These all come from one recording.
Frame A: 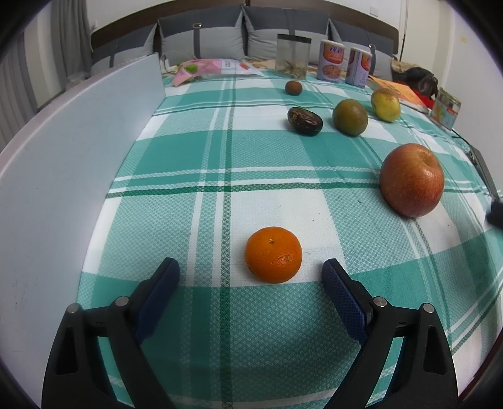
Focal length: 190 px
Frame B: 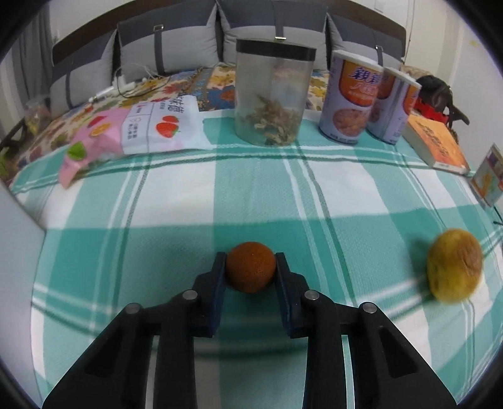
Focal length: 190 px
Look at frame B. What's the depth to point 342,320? Around 63 mm
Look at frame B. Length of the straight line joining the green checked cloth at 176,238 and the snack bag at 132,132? Around 137 mm
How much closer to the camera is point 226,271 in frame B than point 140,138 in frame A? 114 mm
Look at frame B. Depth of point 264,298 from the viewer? Around 116 mm
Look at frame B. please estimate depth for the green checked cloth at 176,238 Around 142 mm
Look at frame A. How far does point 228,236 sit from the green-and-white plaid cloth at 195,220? Around 28 mm
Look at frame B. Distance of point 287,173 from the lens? Around 186 mm
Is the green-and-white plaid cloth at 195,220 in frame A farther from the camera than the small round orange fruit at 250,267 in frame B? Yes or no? Yes
